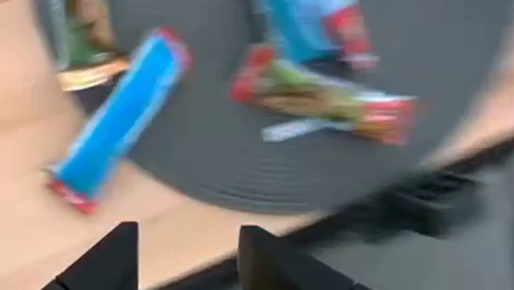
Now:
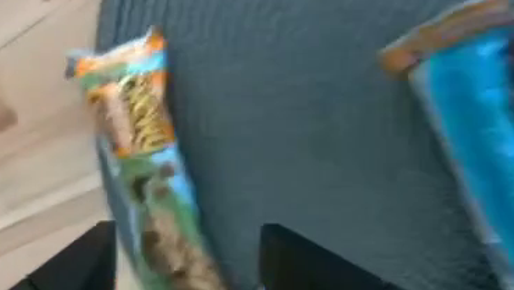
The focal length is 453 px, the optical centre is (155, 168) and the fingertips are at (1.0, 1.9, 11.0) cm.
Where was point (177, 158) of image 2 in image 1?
out of view
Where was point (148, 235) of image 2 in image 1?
out of view
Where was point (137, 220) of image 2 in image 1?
out of view
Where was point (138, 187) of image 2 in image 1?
out of view
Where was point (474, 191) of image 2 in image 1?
out of view
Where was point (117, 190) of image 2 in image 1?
out of view
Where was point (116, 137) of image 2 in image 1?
out of view
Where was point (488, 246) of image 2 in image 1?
[263, 13]
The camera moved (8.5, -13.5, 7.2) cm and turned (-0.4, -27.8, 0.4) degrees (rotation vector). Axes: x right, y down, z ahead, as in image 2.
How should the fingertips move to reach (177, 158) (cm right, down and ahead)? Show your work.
Same point in image 1: out of view, so can't triangulate
Depth ~ 19.6 cm
Right of the camera = (x - centre x) * depth / focal length = (177 - 155) * 19.6 / 453 = 1.0 cm
Down from the camera = (y - centre y) * depth / focal length = (158 - 168) * 19.6 / 453 = -0.4 cm
From the fingertips = (right, down, depth) - fingertips = (1.0, -0.4, 19.6) - (1.0, 1.9, 11.0) = (0.0, -2.3, 8.6) cm
Between the fingers? no
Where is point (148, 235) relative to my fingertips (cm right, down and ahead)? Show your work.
Same point in image 1: out of view, so can't triangulate
Depth ~ 20.1 cm
Right of the camera = (x - centre x) * depth / focal length = (148 - 155) * 20.1 / 453 = -0.3 cm
Down from the camera = (y - centre y) * depth / focal length = (235 - 168) * 20.1 / 453 = 3.0 cm
From the fingertips = (right, down, depth) - fingertips = (-0.3, 3.0, 20.1) - (1.0, 1.9, 11.0) = (-1.3, 1.1, 9.1) cm
Between the fingers? no
